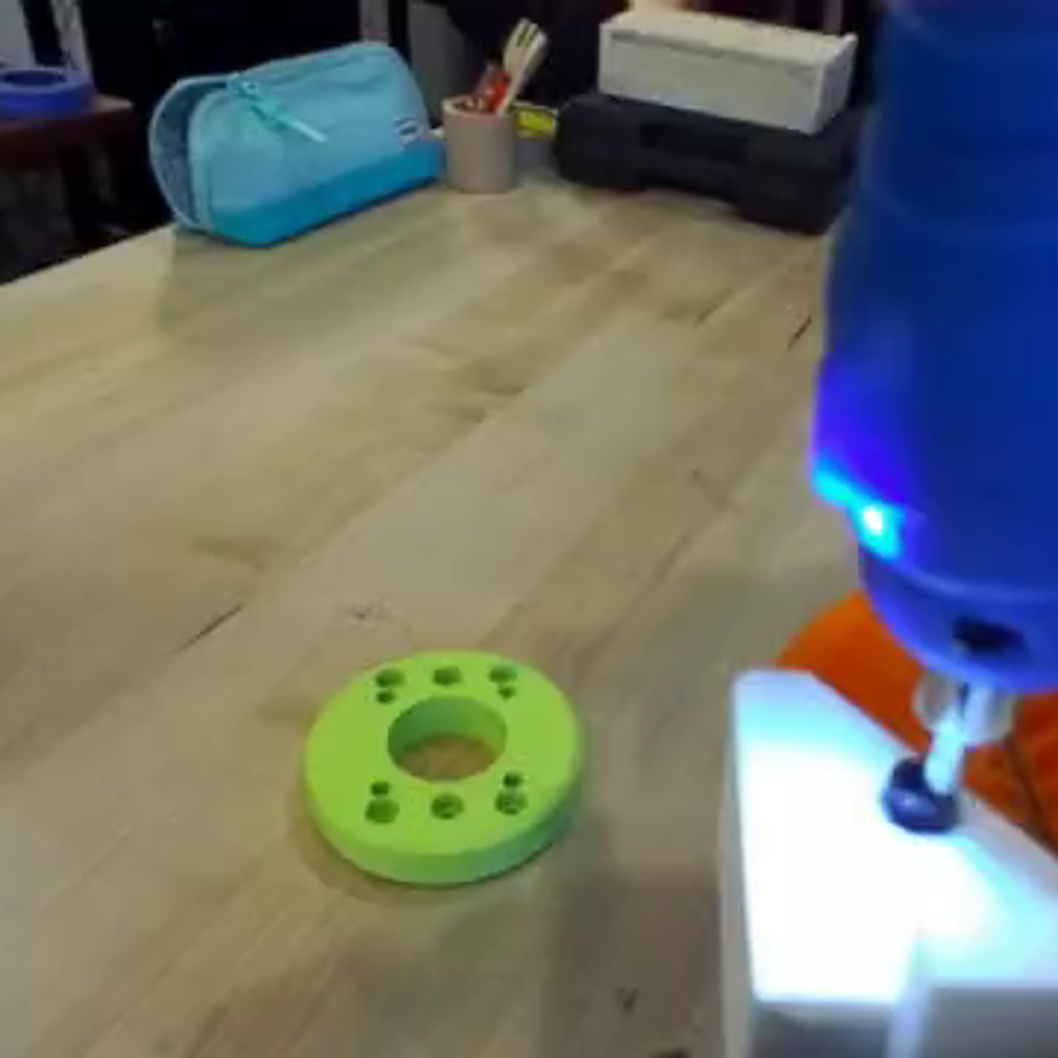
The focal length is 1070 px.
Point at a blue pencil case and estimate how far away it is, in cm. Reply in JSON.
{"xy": [292, 142], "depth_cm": 70.5}
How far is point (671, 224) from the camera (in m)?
0.826
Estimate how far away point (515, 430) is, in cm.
55.5
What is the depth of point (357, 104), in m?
0.756
